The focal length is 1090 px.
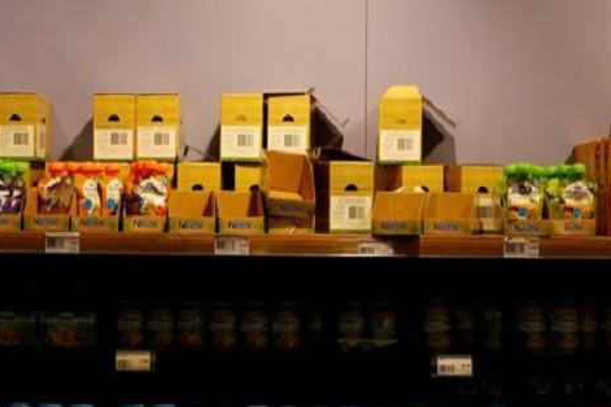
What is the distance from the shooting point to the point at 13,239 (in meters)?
3.35

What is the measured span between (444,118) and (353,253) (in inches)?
33.8

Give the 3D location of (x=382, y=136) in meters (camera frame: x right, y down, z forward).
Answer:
(0.26, -0.23, 3.70)

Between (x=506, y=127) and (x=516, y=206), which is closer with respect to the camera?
(x=516, y=206)

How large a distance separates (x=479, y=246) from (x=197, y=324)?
3.08ft

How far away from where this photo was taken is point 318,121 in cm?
383

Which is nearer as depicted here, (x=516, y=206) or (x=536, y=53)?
(x=516, y=206)

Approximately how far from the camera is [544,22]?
4060 millimetres

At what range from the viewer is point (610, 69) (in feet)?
13.4

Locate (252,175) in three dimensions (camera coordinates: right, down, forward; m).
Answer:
(-0.18, -0.09, 3.62)

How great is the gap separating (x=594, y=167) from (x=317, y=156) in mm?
940

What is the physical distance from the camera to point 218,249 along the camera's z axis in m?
3.37

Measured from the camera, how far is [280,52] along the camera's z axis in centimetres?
401

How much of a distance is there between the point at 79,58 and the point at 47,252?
93 centimetres

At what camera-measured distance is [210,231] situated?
3.40m

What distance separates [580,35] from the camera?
407 centimetres

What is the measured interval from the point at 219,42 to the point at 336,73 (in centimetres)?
45

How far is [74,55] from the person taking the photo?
3.98 meters

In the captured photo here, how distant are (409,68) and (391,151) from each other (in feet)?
1.59

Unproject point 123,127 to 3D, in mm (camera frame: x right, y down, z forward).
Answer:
(-613, -255, 3653)
